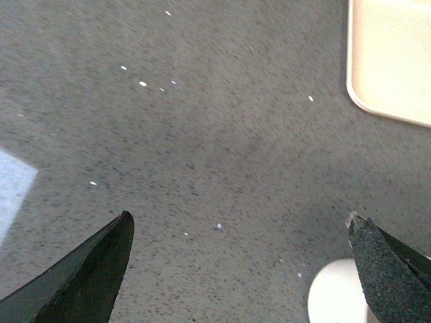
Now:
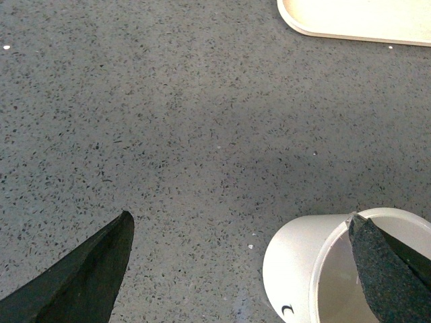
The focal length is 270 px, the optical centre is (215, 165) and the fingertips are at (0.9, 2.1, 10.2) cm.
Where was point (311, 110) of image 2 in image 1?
[364, 172]
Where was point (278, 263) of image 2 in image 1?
[327, 291]
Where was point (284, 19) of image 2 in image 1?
[350, 96]
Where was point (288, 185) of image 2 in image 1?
[337, 230]
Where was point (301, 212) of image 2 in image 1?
[346, 255]
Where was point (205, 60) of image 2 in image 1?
[283, 117]
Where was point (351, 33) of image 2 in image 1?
[405, 117]
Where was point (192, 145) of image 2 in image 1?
[263, 181]
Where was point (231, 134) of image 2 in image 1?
[296, 178]
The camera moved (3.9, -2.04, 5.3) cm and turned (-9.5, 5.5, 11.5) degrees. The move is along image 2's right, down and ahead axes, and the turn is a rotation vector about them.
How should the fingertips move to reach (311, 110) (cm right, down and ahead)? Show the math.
Match in image 1: (364, 172)
Lens distortion: small, but the parallax is too slight for a reliable depth
Depth ~ 24.4 cm
Right of the camera = (x - centre x) * depth / focal length = (311 - 215) * 24.4 / 270 = 8.7 cm
Down from the camera = (y - centre y) * depth / focal length = (110 - 165) * 24.4 / 270 = -5.0 cm
From the fingertips = (right, down, depth) - fingertips = (8.7, -5.0, 24.4) - (0.9, 2.1, 10.2) = (7.8, -7.1, 14.2) cm
Is that point where the fingertips would close? no
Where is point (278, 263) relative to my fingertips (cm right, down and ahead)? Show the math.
Match in image 1: (327, 291)
Lens distortion: small
Corrected for the turn = (327, 291) rotated by (9.5, -5.5, -11.5) degrees = (309, 217)
Parallax in y = 217 - 263 = -46 px
Pixels from centre = 217 - 165 = 52 px
Depth = (focal length * move down - pixels from centre * move ahead) / parallax = (270 * (-2.04) - 52 * 5.3) / (-46) = (-550.8 - 275.6) / (-46) = -826.4 / (-46) = 18.0 cm
Right of the camera = (x - centre x) * depth / focal length = (278 - 215) * 18.0 / 270 = 4.2 cm
Down from the camera = (y - centre y) * depth / focal length = (263 - 165) * 18.0 / 270 = 6.5 cm
From the fingertips = (right, down, depth) - fingertips = (4.2, 6.5, 18.0) - (0.9, 2.1, 10.2) = (3.3, 4.4, 7.8) cm
Is that point where the fingertips would close? no
